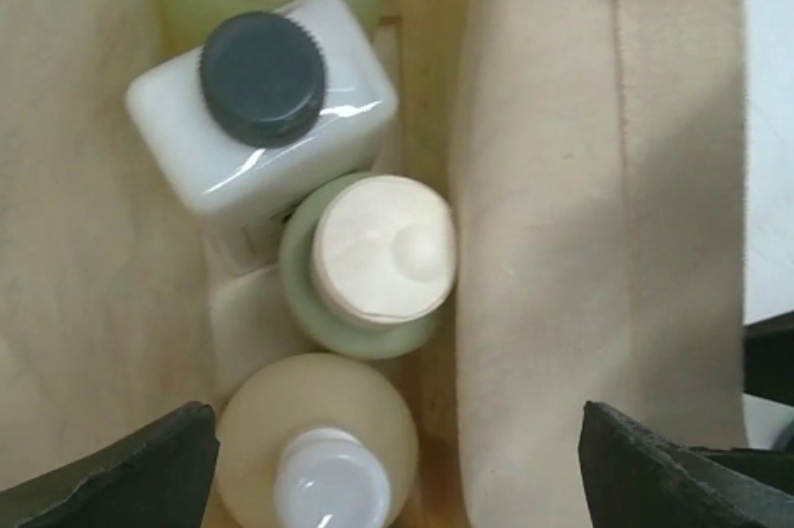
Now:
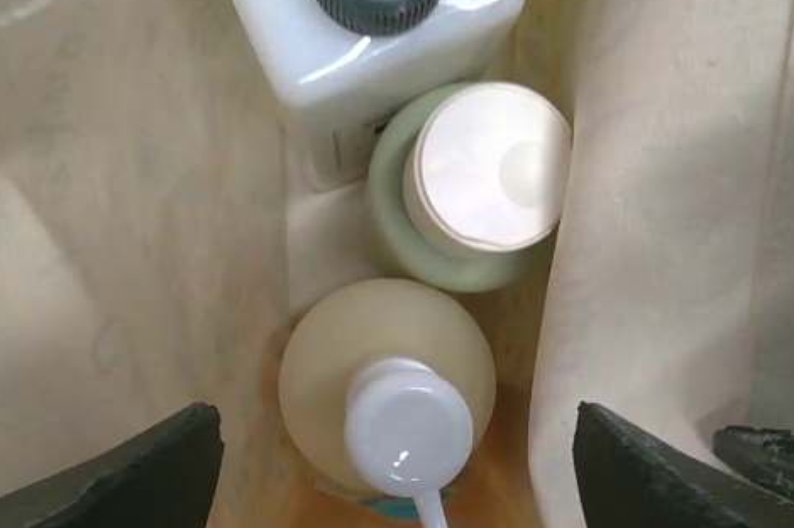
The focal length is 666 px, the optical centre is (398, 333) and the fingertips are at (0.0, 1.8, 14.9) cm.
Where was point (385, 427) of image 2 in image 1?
[310, 494]
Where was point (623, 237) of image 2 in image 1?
[520, 303]
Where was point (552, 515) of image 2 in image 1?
out of view
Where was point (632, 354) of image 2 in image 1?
[542, 401]
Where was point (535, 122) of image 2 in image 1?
[420, 207]
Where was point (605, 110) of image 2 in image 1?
[487, 198]
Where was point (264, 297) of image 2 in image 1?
[196, 380]
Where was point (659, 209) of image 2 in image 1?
[546, 276]
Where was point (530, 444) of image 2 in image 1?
[465, 492]
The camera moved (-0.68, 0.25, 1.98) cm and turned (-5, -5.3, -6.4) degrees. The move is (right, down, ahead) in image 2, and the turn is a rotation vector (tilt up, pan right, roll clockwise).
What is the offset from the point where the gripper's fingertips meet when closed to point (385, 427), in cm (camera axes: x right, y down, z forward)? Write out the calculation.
Match in image 1: (310, 494)
Lens distortion: small
With the camera's turn undone = (310, 494) rotated by (5, 5.3, 6.4) degrees = (359, 425)
Parallax in x = 359 - 385 = -26 px
Pixels from centre = 359 - 398 = -39 px
Depth = (focal length × move right - pixels from centre × move ahead) / parallax = (666 × (-0.68) - (-39) × 1.98) / (-26) = (-452.88 - (-77.22)) / (-26) = -375.66 / (-26) = 14.4 cm
Right of the camera = (x - centre x) × depth / focal length = (385 - 398) × 14.4 / 666 = -0.3 cm
Down from the camera = (y - centre y) × depth / focal length = (427 - 333) × 14.4 / 666 = 2.0 cm
Offset = (right, down, depth) - fingertips = (-0.3, 2.0, 14.4) - (0.0, 1.8, 14.9) = (-0.3, 0.2, -0.5) cm
Would closing now pinch that exact spot? yes
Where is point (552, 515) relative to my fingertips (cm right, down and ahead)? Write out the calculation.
Match in image 1: out of view, so can't triangulate
Depth by eye ≈ 18.5 cm
Right of the camera = (x - centre x) × depth / focal length = (552 - 398) × 18.5 / 666 = 4.3 cm
Down from the camera = (y - centre y) × depth / focal length = (515 - 333) × 18.5 / 666 = 5.1 cm
Offset = (right, down, depth) - fingertips = (4.3, 5.1, 18.5) - (0.0, 1.8, 14.9) = (4.3, 3.3, 3.6) cm
Would closing now pinch that exact spot? no
